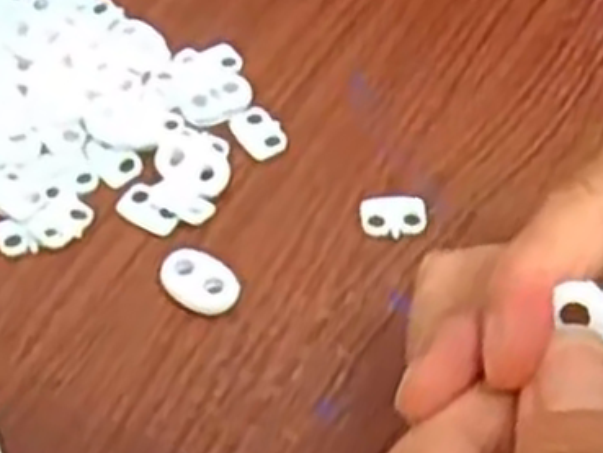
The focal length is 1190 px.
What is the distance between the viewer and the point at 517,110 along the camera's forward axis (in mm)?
371

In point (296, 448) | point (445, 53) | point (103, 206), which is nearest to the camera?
point (296, 448)

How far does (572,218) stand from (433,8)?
0.606ft

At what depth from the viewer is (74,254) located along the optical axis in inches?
13.25

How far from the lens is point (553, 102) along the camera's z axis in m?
0.37

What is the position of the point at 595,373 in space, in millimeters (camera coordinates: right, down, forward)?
(52, 26, 208)

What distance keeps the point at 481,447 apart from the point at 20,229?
0.17 metres

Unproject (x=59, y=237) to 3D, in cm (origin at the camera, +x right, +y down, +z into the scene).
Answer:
(-6.8, 0.3, 33.7)

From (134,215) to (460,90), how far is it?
0.11 metres

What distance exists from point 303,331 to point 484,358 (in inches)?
4.57

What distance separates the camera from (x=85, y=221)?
34.1 centimetres

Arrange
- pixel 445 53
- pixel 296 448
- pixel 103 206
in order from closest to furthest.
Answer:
1. pixel 296 448
2. pixel 103 206
3. pixel 445 53

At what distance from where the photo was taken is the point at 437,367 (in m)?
0.22

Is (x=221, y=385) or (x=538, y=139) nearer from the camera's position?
(x=221, y=385)

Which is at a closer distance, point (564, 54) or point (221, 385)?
point (221, 385)

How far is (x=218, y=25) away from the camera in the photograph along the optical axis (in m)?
0.39

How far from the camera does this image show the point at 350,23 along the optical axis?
1.281 feet

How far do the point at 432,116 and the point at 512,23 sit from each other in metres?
0.05

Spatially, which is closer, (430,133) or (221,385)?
(221,385)

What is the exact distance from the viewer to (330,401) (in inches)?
12.40

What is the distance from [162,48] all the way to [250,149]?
4.6cm

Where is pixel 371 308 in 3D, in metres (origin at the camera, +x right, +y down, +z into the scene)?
(0.019, 0.023, 0.329)

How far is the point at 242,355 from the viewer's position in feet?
1.06
